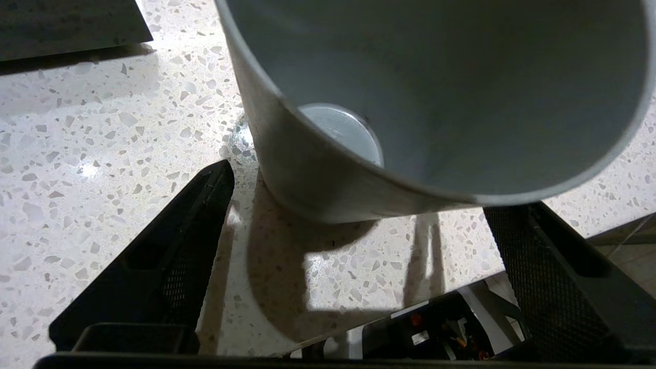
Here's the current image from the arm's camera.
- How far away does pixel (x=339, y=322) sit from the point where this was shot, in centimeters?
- roughly 14.8 centimeters
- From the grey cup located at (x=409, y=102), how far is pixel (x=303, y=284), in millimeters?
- roughly 90 millimeters
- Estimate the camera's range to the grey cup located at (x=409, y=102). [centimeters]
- roughly 13.4 centimeters
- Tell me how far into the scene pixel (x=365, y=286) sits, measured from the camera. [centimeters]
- roughly 15.4 centimeters
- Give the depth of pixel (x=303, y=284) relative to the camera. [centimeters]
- roughly 14.8 centimeters
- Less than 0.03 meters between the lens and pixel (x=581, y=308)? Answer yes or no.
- no
